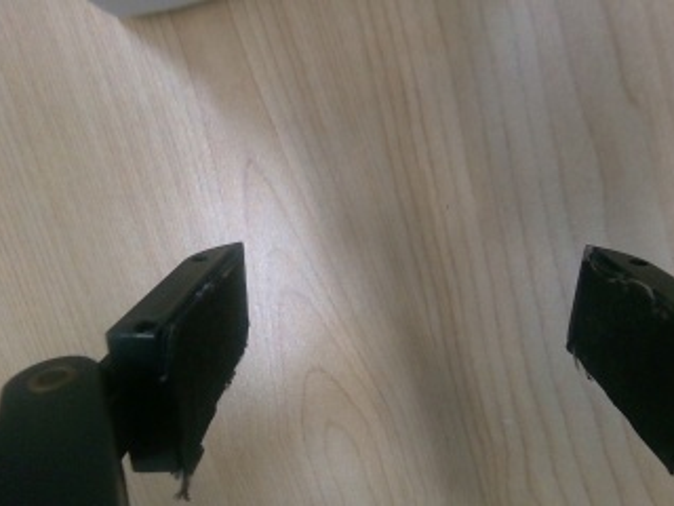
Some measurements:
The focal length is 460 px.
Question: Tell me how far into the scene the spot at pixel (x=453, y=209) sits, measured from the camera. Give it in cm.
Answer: 15.4

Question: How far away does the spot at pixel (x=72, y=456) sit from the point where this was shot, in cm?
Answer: 5.3

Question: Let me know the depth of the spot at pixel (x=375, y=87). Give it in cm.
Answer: 15.1

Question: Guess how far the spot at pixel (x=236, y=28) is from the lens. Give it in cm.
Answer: 15.3

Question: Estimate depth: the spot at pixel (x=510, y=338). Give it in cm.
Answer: 15.8

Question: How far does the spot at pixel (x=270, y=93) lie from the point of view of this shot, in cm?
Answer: 15.5

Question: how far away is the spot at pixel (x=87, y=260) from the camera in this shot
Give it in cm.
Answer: 16.7

